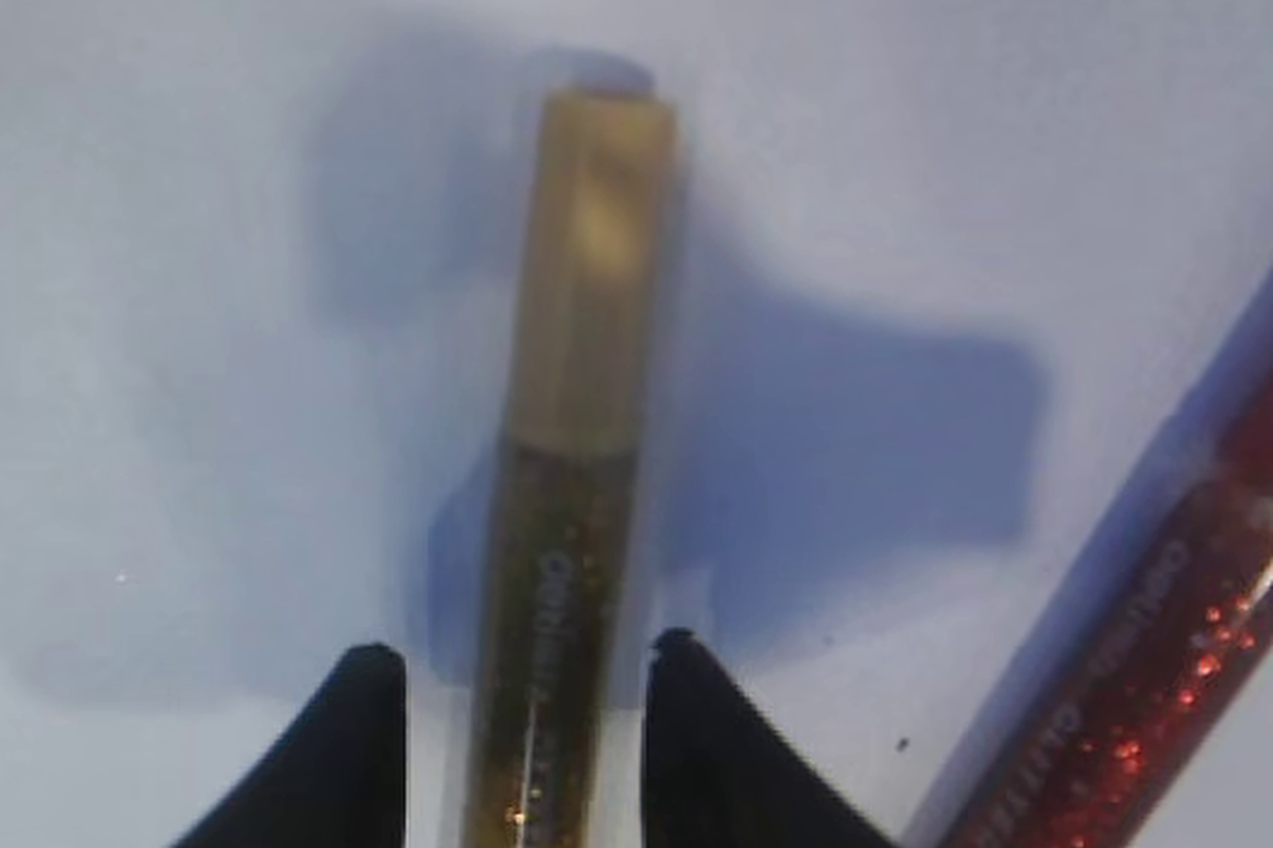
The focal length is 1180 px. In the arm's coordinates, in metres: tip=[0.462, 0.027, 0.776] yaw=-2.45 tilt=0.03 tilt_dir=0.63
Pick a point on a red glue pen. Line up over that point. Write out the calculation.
Red glue pen: pixel (1142, 673)
Going straight down, the gripper lands at: (528, 713)
Error right in the picture ≈ 0.061 m
Error up in the picture ≈ 0.005 m
Picture right, in the arm's axes = (cos(yaw), sin(yaw)) = (cos(-2.45), sin(-2.45)) = (-0.770, -0.638)
Picture up, in the arm's axes = (-sin(yaw), cos(yaw)) = (0.638, -0.770)
Move = error right × picture right + error up × picture up = 0.061 × (-0.770, -0.638) + 0.005 × (0.638, -0.770) = (-0.044, -0.043) m
New position = tip + move = (0.462, 0.027) + (-0.044, -0.043) = (0.418, -0.016) m
Length of the move = √((-0.044)² + (-0.043)²) = 0.062 m
Lined up before moving (within 0.02 m)? 0.062 ≥ 0.02, so no
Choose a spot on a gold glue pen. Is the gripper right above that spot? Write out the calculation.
Gold glue pen: pixel (565, 575)
Going straight down, the gripper lands at: (528, 713)
Error right in the picture ≈ 0.004 m
Error up in the picture ≈ 0.016 m
Picture right, in the arm's axes = (cos(yaw), sin(yaw)) = (cos(-2.45), sin(-2.45)) = (-0.770, -0.638)
Picture up, in the arm's axes = (-sin(yaw), cos(yaw)) = (0.638, -0.770)
Move = error right × picture right + error up × picture up = 0.004 × (-0.770, -0.638) + 0.016 × (0.638, -0.770) = (0.007, -0.015) m
New position = tip + move = (0.462, 0.027) + (0.007, -0.015) = (0.469, 0.012) m
Length of the move = √(0.007² + (-0.015)²) = 0.017 m
Lined up (within 0.02 m)? 0.017 < 0.02, so yes
